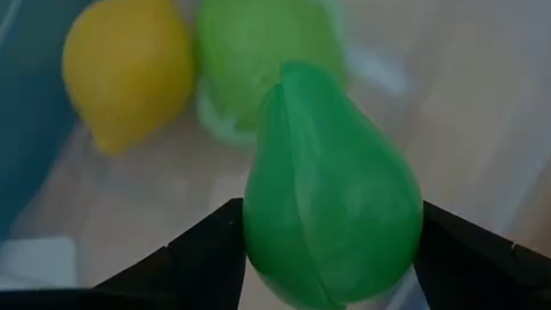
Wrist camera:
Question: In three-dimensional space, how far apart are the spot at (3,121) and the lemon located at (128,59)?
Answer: 0.071 meters.

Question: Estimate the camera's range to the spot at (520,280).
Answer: 0.059 meters.

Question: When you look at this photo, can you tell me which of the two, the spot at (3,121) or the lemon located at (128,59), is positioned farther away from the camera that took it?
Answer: The spot at (3,121).

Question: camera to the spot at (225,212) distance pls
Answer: 0.096 meters.

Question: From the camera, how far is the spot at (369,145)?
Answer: 0.086 meters.

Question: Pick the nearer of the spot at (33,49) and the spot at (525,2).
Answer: The spot at (33,49).

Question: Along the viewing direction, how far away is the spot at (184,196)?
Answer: 0.171 meters.

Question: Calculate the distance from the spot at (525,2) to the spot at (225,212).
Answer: 0.187 meters.

